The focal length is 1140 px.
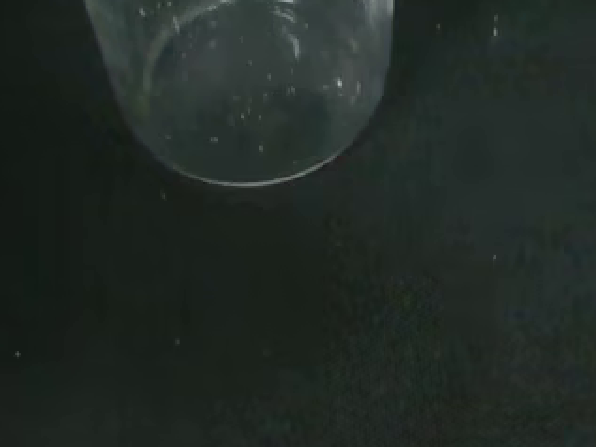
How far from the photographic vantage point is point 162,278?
0.194 meters

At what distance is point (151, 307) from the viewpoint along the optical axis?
0.191 meters

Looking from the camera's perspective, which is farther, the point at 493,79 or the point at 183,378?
the point at 493,79

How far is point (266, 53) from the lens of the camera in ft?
0.575

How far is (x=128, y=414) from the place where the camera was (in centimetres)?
18.1

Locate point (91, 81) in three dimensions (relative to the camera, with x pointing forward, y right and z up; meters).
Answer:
(0.217, -0.039, 0.027)

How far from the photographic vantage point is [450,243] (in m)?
0.194

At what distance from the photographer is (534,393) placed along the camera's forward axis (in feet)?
0.588

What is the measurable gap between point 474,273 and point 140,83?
0.063 metres

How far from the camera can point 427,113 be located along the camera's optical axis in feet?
0.683

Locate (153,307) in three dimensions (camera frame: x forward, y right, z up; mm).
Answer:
(191, -24, -14)

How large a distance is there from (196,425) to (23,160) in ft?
0.205

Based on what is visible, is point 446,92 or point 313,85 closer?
point 313,85

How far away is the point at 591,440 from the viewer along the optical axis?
6.89 inches

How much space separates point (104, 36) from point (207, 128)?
0.023 metres

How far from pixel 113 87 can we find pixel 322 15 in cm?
4.5

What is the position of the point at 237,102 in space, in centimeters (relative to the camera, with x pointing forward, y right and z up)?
(18.5, -1.0, 1.9)

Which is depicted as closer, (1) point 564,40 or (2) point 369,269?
(2) point 369,269

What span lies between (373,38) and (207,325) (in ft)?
0.175

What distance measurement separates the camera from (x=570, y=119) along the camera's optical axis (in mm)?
206

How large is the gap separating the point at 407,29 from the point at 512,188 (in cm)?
3.9
